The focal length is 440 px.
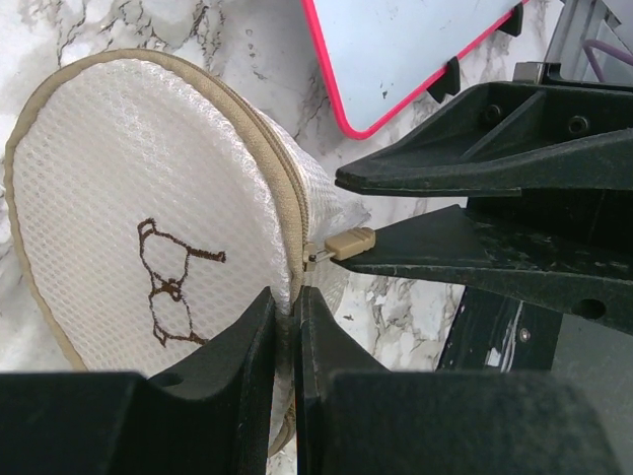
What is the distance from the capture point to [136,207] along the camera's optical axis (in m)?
0.154

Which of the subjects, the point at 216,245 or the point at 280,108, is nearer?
the point at 216,245

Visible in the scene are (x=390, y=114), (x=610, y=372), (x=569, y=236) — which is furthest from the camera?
(x=610, y=372)

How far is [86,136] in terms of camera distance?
15.5cm

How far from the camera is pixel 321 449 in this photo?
0.030 meters

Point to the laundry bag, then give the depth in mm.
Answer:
[129, 215], 157 mm

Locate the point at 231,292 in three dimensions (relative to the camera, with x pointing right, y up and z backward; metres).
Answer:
(-0.028, -0.018, -0.145)

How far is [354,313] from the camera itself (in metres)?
0.333

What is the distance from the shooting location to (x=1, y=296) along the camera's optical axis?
231 mm

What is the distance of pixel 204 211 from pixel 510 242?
10.2 cm

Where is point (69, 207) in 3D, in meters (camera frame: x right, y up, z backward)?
(-0.097, 0.012, -0.170)

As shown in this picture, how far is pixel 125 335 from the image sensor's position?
0.177 meters

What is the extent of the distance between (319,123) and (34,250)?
22.8 cm

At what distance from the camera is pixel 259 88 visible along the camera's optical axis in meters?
0.332

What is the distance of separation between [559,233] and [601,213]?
0.015m

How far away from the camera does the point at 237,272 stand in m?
0.141

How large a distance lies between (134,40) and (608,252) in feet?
0.979

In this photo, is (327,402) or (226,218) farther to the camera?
(226,218)
